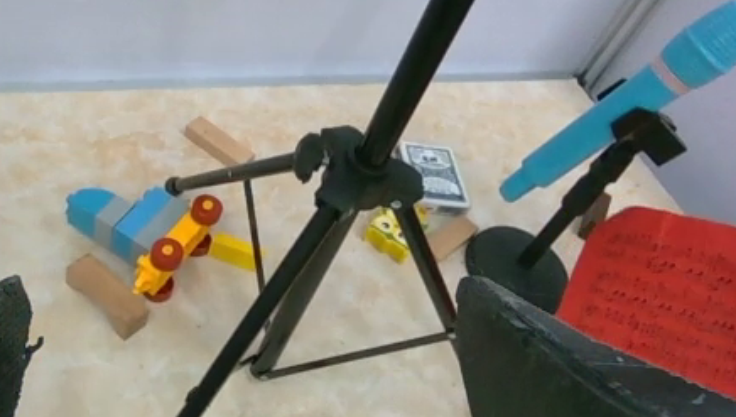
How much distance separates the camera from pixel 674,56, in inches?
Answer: That's 23.3 inches.
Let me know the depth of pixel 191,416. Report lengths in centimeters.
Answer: It's roughly 43.1 centimeters from the lens.
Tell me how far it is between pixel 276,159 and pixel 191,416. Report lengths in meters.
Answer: Roughly 0.185 meters.
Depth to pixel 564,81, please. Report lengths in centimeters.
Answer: It's about 108.9 centimeters away.
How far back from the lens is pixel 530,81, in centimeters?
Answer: Close to 105.7 centimeters.
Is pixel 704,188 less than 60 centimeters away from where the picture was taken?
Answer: No.
